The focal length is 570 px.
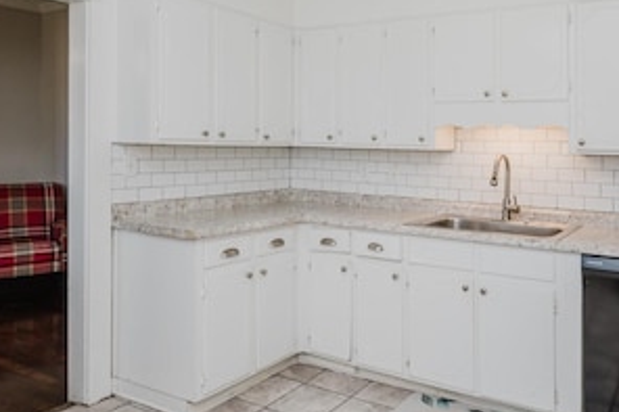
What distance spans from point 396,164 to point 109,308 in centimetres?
198

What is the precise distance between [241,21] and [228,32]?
0.46 ft

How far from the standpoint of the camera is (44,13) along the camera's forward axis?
256 inches

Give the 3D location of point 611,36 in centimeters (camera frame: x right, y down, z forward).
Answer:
(161, -90, 277)

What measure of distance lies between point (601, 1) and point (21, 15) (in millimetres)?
5817

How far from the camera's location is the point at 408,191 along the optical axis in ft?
12.9

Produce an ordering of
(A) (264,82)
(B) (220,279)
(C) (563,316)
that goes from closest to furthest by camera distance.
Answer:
(C) (563,316) → (B) (220,279) → (A) (264,82)

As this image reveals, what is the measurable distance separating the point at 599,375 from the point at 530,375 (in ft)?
1.15

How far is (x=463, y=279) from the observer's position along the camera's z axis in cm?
302

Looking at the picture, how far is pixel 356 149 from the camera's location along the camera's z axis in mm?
4129

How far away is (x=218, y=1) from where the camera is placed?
11.8 ft

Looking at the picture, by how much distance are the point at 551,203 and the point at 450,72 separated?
1012 mm

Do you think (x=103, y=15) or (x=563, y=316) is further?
(x=103, y=15)

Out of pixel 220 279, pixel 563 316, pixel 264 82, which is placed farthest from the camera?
pixel 264 82

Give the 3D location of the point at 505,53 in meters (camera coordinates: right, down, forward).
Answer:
(1.15, -0.89, 3.15)

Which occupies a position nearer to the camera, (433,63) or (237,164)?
(433,63)

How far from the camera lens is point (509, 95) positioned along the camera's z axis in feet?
10.3

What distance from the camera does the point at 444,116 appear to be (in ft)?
11.2

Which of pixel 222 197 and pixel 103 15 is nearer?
pixel 103 15

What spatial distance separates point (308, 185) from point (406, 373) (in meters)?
1.75

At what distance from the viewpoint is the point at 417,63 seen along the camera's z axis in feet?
11.6

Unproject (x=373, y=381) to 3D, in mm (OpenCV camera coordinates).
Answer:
(411, 1047, 3514)

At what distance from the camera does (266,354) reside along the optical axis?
3.52 meters
